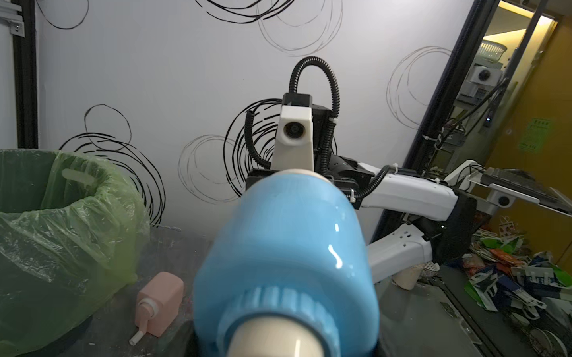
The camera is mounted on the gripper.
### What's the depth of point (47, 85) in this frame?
66 centimetres or so.

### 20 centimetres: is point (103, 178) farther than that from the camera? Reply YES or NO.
YES

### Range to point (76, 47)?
Maybe 64 centimetres.

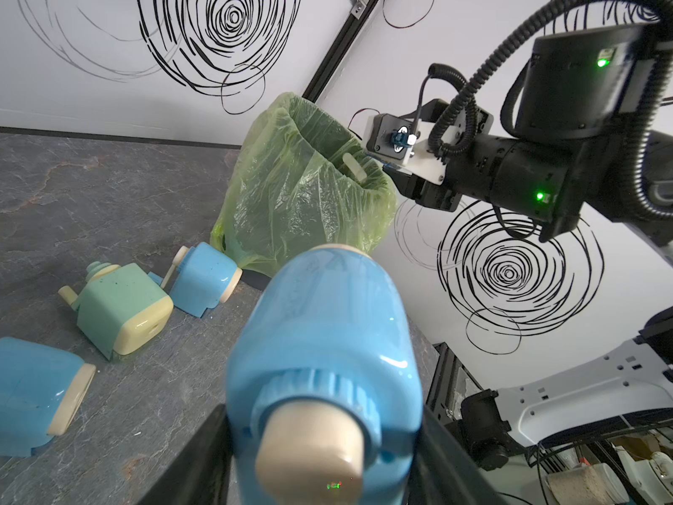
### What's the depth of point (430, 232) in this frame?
76 centimetres or so.

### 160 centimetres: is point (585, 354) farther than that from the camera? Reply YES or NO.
NO

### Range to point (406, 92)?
Maybe 71 centimetres.

